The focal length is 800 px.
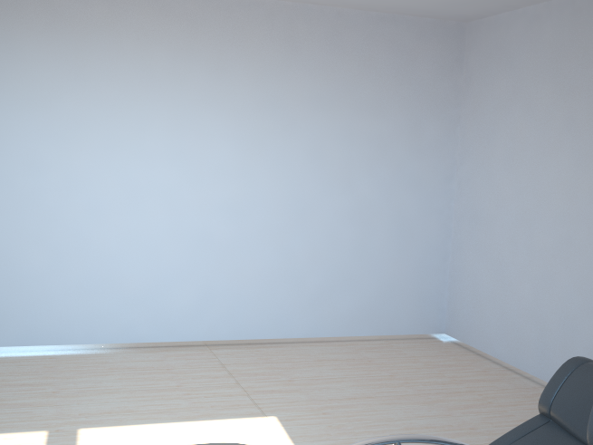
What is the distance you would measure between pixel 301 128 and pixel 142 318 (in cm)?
211

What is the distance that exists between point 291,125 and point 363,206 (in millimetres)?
985

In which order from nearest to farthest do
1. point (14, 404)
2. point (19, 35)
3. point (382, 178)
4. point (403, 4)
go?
point (14, 404) < point (19, 35) < point (403, 4) < point (382, 178)

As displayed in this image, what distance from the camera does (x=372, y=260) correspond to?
7314mm

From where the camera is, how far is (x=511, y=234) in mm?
6593

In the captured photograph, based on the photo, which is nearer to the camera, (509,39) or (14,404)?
(14,404)

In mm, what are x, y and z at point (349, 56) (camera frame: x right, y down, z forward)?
(467, -1440, 7054)

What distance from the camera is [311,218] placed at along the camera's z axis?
279 inches

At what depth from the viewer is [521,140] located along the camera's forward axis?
6498 mm

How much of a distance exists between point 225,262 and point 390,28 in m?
2.52

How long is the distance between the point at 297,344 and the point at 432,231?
1655mm

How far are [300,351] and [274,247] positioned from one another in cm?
92

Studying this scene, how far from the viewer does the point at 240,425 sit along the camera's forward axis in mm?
4925

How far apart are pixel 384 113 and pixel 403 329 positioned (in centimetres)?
200

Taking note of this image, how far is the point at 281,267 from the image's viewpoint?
23.1 feet

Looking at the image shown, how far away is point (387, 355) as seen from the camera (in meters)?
6.83

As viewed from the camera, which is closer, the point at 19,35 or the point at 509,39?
the point at 19,35

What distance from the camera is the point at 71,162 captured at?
6.43m

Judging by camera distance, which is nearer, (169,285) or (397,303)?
(169,285)

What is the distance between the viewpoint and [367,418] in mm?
5162

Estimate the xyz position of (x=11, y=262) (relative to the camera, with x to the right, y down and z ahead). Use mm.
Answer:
(-2237, 315, 6356)

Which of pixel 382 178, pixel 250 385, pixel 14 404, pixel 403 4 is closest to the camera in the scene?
pixel 14 404

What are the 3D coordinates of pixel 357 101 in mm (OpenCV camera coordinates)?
(536, -1066, 7116)
